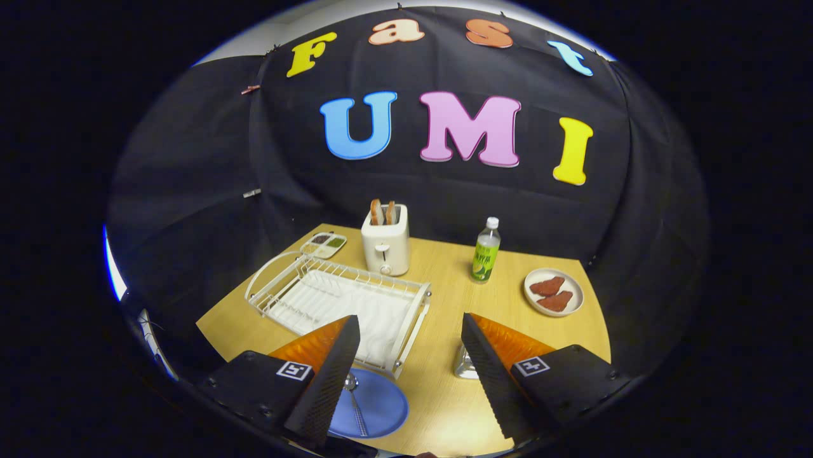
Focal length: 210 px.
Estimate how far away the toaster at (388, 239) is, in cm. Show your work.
True size ~ 11.9 cm
Edge pixels: (362, 241), (408, 239)
Size in the image = sqrt((408 - 362)**2 + (241 - 239)**2) = 46 px
Depth = focal length * true size / size in the image = 210 * 11.9 / 46 = 54.3 cm
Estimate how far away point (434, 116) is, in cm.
59.6
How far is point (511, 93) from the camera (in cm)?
48.2
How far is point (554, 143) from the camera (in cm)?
53.8
